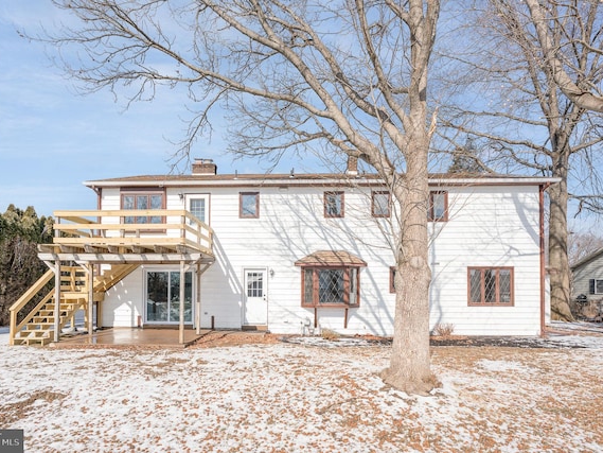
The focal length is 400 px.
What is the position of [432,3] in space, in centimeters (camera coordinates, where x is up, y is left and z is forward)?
(386, -228, 699)

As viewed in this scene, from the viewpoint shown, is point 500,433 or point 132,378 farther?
point 132,378

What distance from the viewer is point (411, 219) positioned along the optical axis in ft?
23.3

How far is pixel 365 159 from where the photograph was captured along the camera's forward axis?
7914 millimetres

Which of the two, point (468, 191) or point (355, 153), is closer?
point (355, 153)

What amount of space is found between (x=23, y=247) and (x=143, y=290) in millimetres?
5560

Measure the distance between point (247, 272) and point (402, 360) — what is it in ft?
25.2

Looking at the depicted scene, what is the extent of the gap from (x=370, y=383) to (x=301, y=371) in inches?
59.5

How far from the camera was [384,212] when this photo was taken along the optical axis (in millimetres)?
13255

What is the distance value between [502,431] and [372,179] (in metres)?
8.51

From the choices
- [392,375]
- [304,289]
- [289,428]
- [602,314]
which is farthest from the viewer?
[602,314]

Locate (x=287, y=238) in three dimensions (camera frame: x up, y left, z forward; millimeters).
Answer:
(-402, 481, 13703)

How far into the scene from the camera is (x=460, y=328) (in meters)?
13.4

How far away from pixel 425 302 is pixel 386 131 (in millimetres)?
3359

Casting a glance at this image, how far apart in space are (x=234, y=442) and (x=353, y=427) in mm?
1630

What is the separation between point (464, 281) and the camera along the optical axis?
13496 millimetres

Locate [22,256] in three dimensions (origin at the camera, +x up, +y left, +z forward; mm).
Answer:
(-1139, 10700, 14956)

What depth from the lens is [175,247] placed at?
11.2 meters

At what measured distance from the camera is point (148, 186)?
13.7 metres

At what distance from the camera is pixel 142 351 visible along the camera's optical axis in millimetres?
9811

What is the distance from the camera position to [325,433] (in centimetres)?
535

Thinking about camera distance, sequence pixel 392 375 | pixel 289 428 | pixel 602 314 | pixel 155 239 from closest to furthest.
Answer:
pixel 289 428, pixel 392 375, pixel 155 239, pixel 602 314
